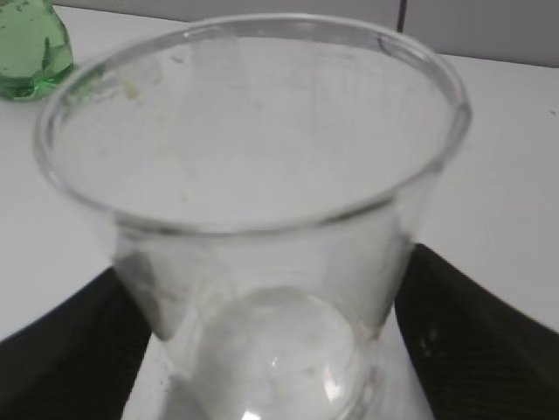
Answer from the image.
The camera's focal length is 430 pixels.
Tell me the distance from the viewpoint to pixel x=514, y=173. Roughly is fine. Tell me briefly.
Approximately 0.20 m.
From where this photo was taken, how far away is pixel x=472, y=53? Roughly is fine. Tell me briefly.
It's roughly 0.29 m from the lens.
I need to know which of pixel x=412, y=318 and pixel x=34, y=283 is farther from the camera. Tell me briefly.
It's pixel x=34, y=283.
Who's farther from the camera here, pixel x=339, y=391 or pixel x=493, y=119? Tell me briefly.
I'd go with pixel x=493, y=119.
